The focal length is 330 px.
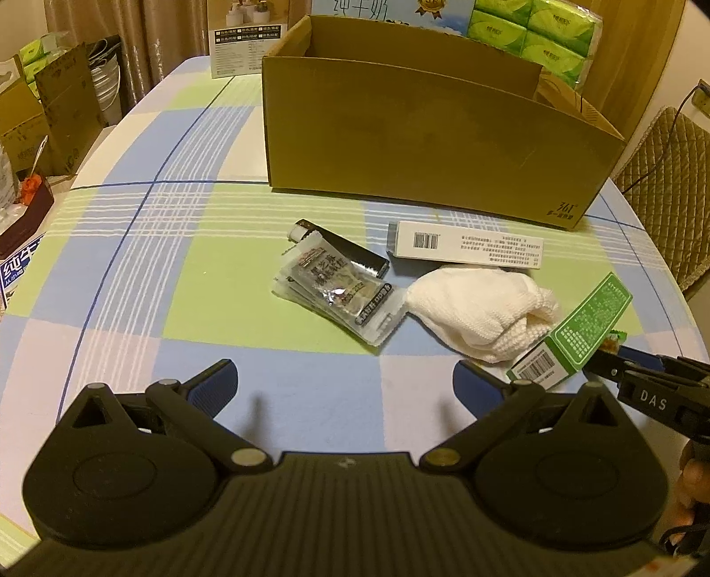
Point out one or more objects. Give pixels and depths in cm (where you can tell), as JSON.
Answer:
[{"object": "clear printed sachets", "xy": [342, 293]}, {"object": "long white barcoded box", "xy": [466, 244], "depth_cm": 23.2}, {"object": "black lighter", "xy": [351, 255]}]

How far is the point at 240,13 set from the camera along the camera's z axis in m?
0.37

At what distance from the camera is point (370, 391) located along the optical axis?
19.6 centimetres

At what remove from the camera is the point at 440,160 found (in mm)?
261

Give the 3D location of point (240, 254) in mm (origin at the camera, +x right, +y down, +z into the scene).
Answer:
(-83, -22, 250)

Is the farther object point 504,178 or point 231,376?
point 504,178

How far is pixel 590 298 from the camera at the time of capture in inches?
7.32

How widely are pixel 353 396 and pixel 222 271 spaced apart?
133 mm

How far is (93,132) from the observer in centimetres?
89.4

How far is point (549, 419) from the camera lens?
0.08 metres

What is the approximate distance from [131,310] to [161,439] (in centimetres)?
19.1

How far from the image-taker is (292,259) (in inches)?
8.89

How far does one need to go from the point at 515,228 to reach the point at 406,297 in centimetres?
16.8

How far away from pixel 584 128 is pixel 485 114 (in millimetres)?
99

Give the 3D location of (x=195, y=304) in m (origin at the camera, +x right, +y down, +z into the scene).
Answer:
(-0.107, 0.016, 0.219)

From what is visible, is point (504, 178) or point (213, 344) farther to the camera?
point (504, 178)

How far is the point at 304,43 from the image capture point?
0.30 metres

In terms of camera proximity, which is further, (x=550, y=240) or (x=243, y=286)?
(x=550, y=240)
